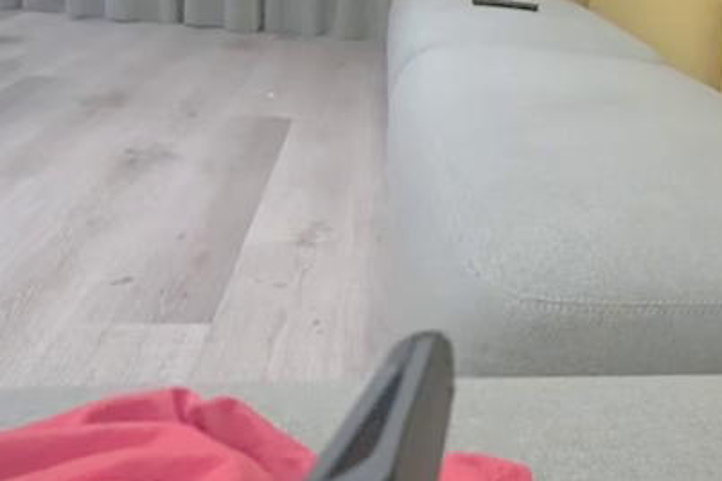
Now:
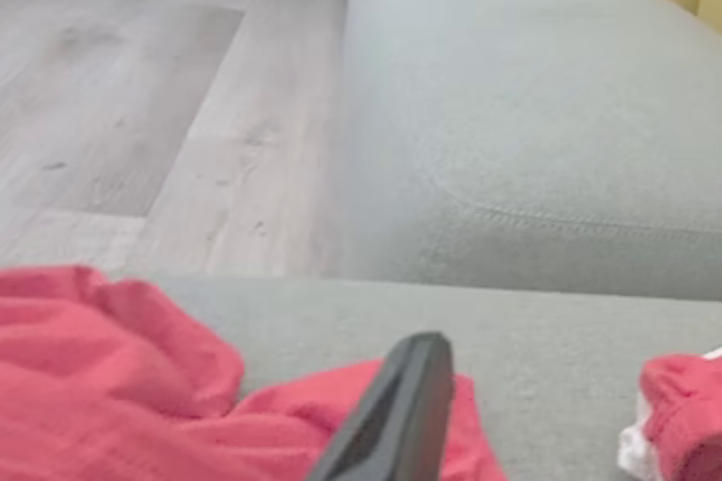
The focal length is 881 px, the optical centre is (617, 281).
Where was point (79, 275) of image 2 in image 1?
[178, 397]
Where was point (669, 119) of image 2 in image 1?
[699, 198]
